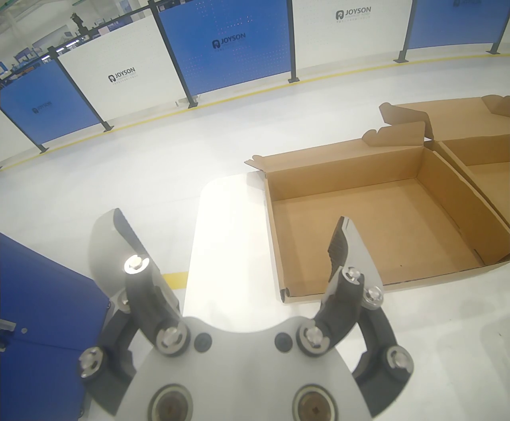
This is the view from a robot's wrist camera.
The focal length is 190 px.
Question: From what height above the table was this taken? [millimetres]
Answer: 319 mm

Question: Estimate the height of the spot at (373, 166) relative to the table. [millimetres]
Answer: 42 mm

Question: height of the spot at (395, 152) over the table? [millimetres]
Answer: 64 mm

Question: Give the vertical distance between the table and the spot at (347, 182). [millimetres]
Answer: 18 mm

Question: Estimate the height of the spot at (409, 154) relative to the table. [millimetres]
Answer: 55 mm

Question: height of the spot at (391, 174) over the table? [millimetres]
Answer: 19 mm

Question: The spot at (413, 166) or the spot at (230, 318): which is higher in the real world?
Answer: the spot at (413, 166)

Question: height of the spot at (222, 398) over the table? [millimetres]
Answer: 256 mm

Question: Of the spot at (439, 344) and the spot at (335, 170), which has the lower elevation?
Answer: the spot at (439, 344)

